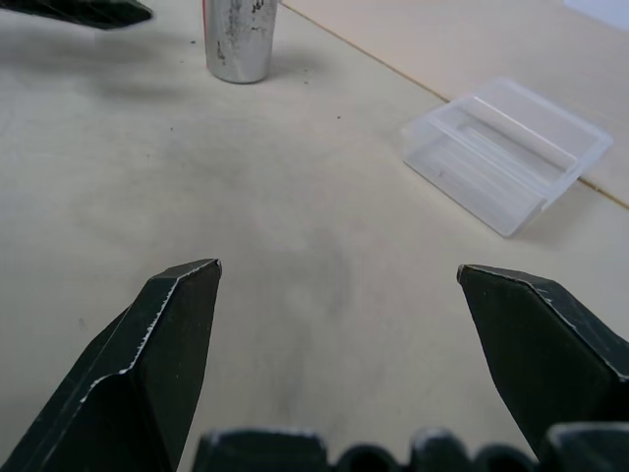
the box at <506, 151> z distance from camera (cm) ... 29.2
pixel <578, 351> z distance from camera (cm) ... 6.2
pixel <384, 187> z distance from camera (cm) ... 25.3
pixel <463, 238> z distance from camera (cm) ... 23.3
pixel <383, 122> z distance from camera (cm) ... 30.0
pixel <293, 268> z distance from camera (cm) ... 20.0
